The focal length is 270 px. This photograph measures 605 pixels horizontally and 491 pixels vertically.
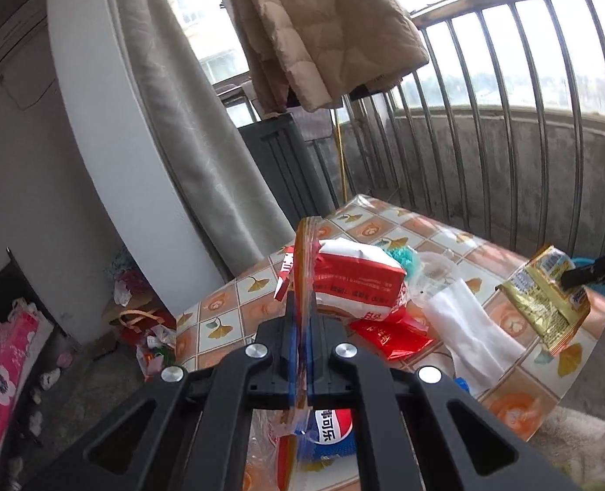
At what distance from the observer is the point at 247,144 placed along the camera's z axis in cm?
101.8

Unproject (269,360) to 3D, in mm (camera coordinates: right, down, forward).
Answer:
(-10, 36, 79)

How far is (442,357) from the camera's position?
0.928 feet

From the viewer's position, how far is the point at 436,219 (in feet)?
4.782

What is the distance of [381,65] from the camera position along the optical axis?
2.310 feet

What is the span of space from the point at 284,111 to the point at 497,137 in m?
0.886

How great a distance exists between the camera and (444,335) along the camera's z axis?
296 millimetres

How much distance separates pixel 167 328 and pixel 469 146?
160.4 centimetres

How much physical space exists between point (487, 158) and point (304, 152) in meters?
0.812

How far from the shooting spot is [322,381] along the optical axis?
7.2cm

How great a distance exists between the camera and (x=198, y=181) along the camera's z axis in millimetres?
947

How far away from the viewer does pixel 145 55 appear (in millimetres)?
723

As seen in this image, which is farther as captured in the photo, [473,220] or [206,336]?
[473,220]

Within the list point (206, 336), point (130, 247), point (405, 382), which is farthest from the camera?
point (130, 247)

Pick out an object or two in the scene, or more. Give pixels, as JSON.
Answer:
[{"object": "table", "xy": [515, 410]}, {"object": "clear plastic bag", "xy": [301, 269]}, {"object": "yellow snack packet", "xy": [541, 301]}]

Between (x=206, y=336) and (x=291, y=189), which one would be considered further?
(x=291, y=189)

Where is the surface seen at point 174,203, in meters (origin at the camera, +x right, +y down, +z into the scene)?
(-0.520, -0.165, 0.993)

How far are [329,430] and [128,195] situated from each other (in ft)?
3.605
